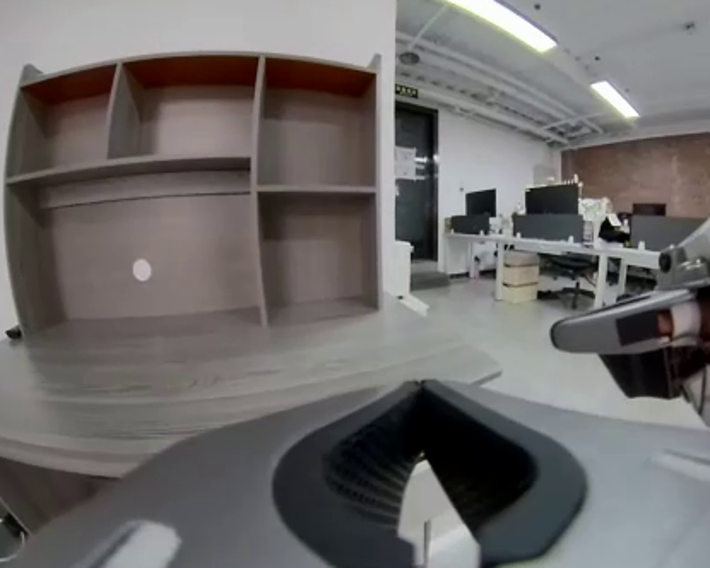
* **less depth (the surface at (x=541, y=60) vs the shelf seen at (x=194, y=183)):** shelf seen at (x=194, y=183)
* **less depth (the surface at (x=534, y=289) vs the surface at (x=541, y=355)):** surface at (x=541, y=355)
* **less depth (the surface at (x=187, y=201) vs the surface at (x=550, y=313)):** surface at (x=187, y=201)
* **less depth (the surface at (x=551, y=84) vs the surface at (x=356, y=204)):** surface at (x=356, y=204)
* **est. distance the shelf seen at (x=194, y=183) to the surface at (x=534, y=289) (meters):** 3.29
